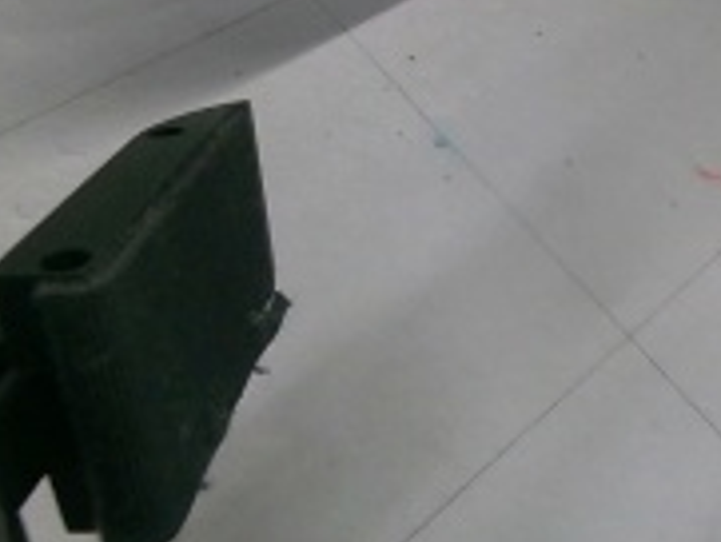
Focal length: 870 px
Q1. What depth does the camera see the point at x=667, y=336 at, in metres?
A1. The depth is 0.147 m.

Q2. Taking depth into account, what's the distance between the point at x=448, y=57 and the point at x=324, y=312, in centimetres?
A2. My estimate is 5.9 cm.

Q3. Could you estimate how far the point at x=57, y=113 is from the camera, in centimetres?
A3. I'd say 15.6 cm.

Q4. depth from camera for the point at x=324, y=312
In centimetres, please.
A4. I'd estimate 14.4 cm.

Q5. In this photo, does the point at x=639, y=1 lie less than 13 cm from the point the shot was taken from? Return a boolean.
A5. false

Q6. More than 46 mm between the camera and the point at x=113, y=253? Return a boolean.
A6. true

